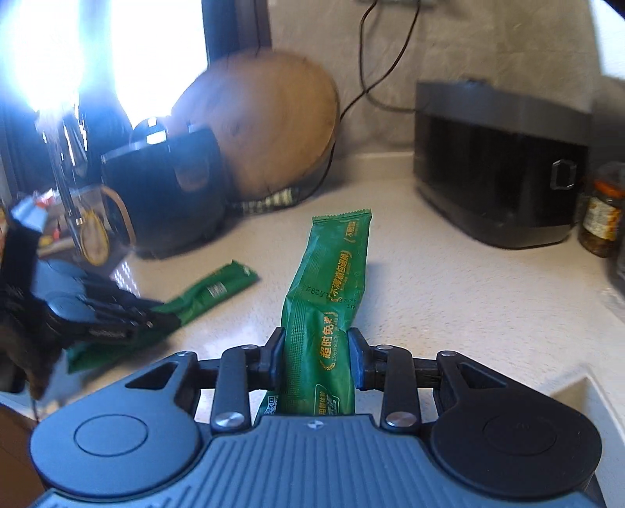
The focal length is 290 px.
Operator: Is it the case that the spot at pixel (118, 89) is closer to the camera than the black box at (500, 164)? True or false?
Robot: False.
Operator: Quick one: the counter at (449, 281) or the round board at (270, 121), which is farther out from the camera?
Robot: That would be the round board.
Operator: Is the spot at pixel (520, 223) nearer to the camera than the spot at pixel (244, 405), or the other way round?
Robot: Should be the spot at pixel (244, 405).
Operator: Is it the case that the spot at pixel (364, 199) lies farther from the camera than the spot at pixel (540, 120)? True or false?
Robot: True.
Operator: In this picture, how far from the camera is the spot at pixel (168, 38)? Round it.
Robot: Its depth is about 0.53 metres.
Operator: The black box at (500, 164) is how far from the spot at pixel (193, 60)? Round it.
Robot: 0.73 metres
Operator: Distance, the counter at (449, 281) to the spot at pixel (364, 199)? Round it.
Robot: They're about 0.28 metres apart.
